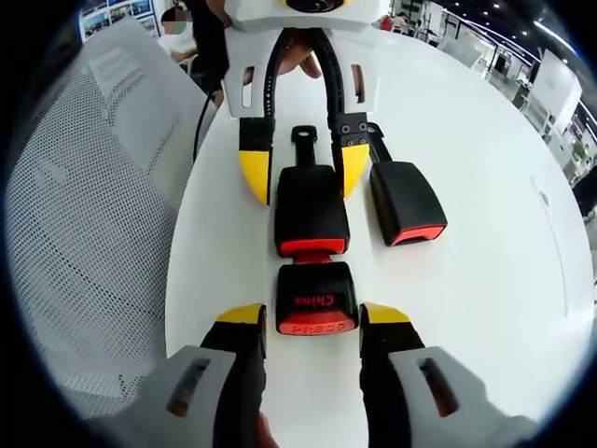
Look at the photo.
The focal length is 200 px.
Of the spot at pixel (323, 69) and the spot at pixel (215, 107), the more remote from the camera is the spot at pixel (215, 107).
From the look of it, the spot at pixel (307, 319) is 10.2 cm from the camera.
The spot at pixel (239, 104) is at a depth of 10.2 cm.
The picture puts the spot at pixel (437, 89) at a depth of 30.1 cm.
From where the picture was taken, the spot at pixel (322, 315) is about 10.3 cm away.
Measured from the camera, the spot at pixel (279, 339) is 11.7 cm away.
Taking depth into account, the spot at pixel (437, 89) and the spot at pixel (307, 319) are 51.5 cm apart.
